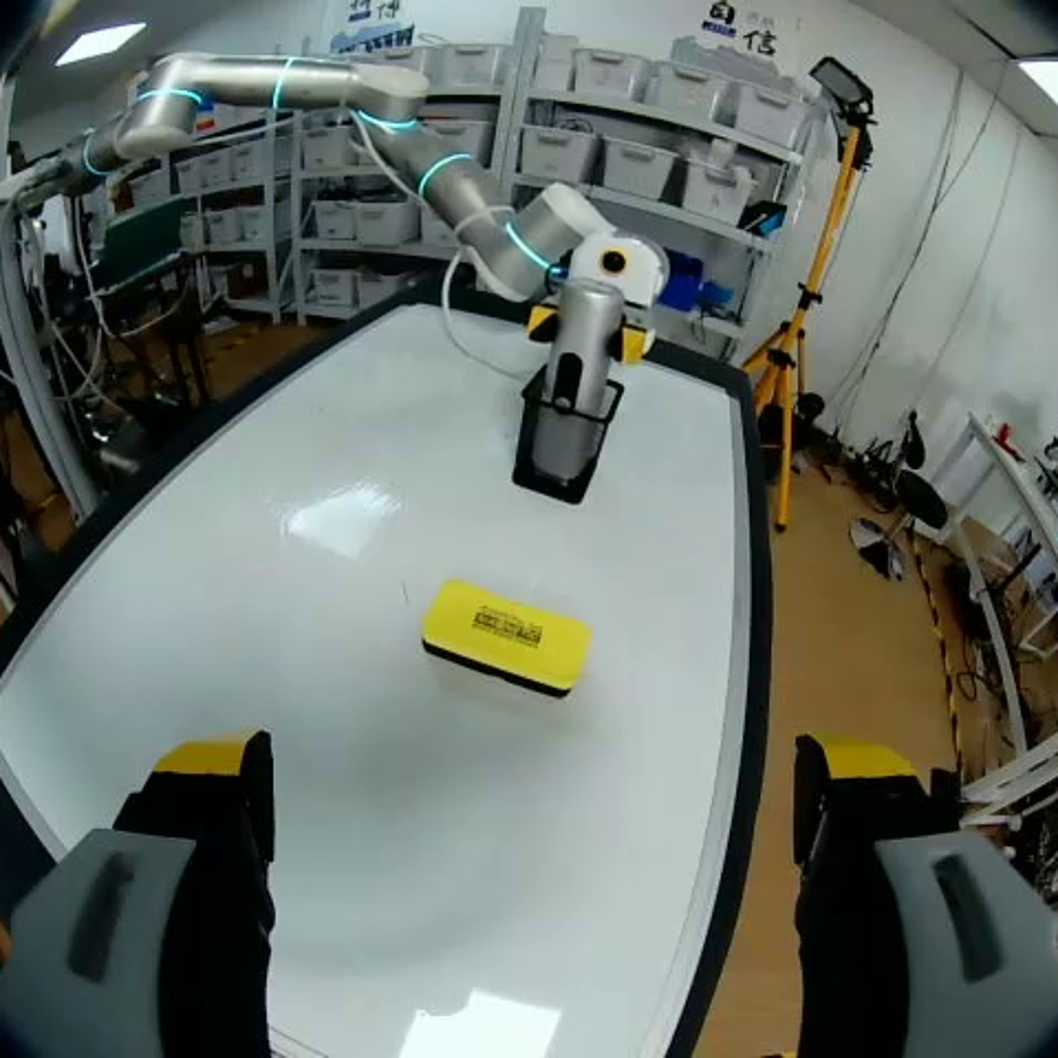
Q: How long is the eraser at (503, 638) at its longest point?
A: 10.9cm
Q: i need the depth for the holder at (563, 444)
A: 39.2cm
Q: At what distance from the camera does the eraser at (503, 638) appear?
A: 30.0cm
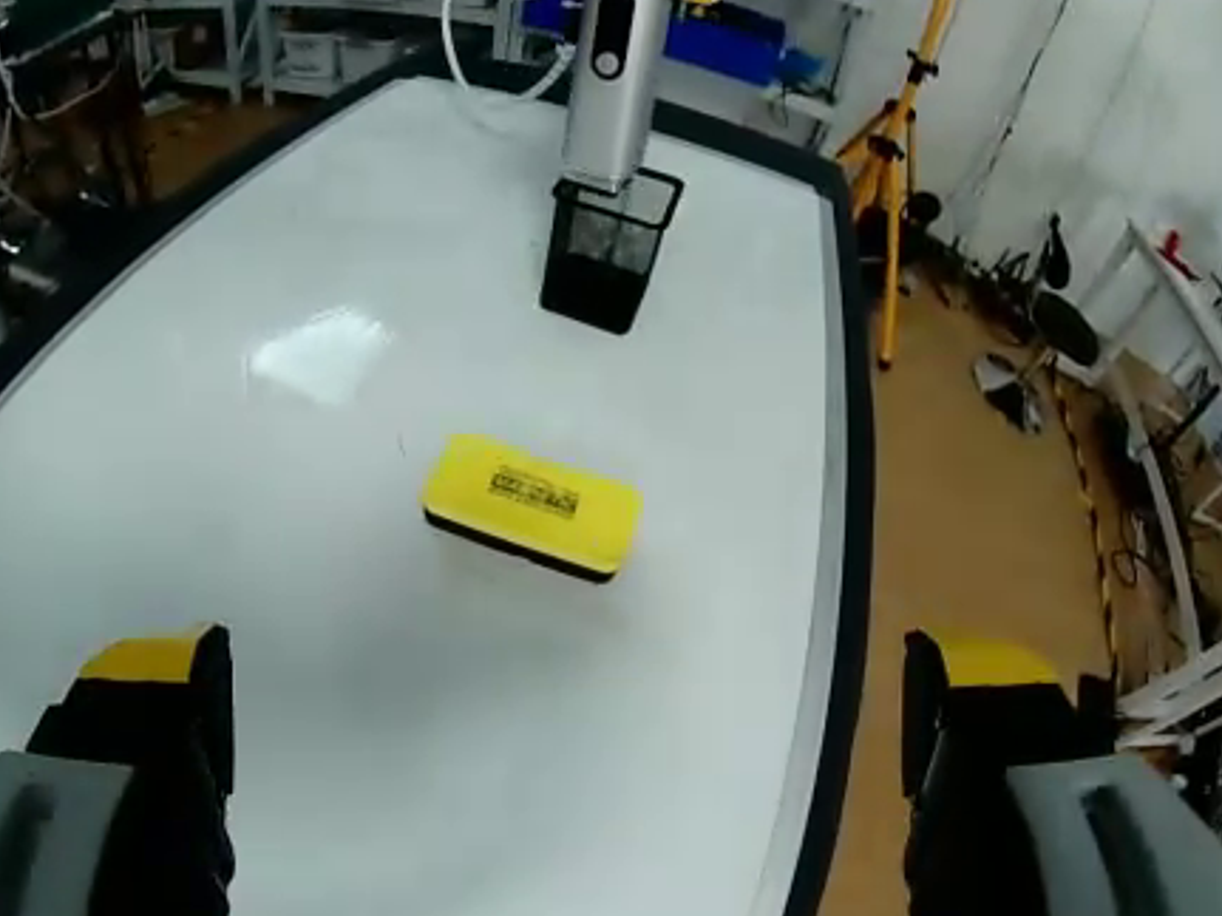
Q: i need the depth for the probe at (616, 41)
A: 29.5cm
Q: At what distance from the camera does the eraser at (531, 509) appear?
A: 29.9cm
